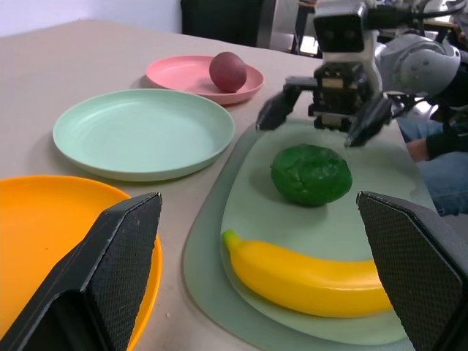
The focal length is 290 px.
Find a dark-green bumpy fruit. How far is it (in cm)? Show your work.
Position in the image: (311, 174)
Endpoints: (276, 188), (345, 160)
Size in the image = sqrt((345 - 276)^2 + (188 - 160)^2) = 74 px
Physical size: about 6.3 cm
Depth = focal length * physical size / size in the image = 290 * 6.3 / 74 = 24.7 cm
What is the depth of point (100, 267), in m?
0.061
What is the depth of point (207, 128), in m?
0.351
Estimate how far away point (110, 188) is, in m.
0.229
